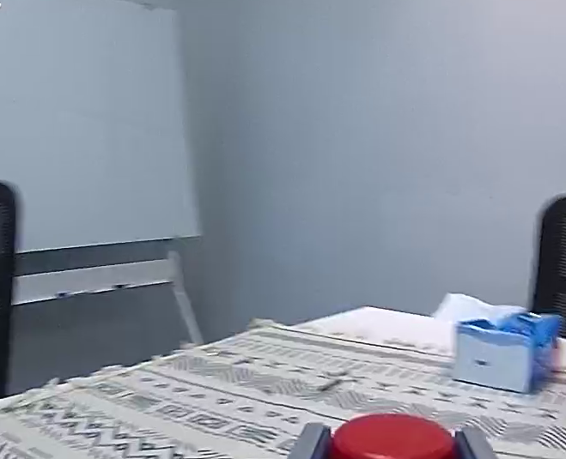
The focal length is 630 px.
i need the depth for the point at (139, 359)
About 227.2 cm from the camera.
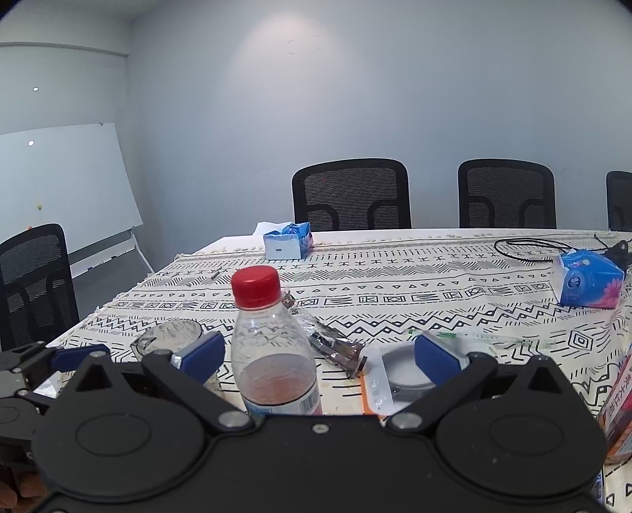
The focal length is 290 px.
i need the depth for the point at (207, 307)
About 56.9 cm from the camera.
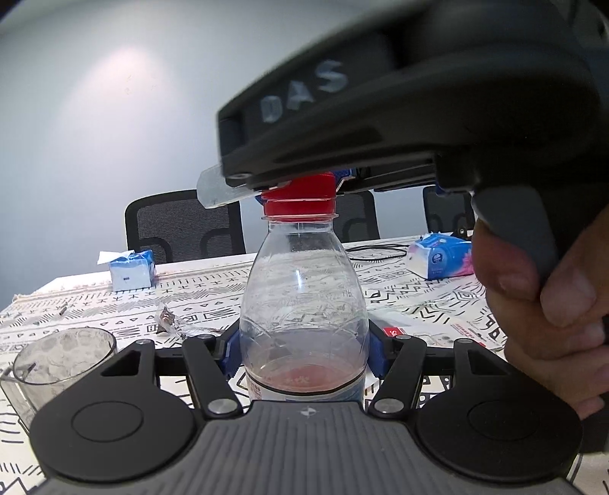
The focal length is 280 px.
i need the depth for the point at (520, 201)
About 5.6 cm from the camera.
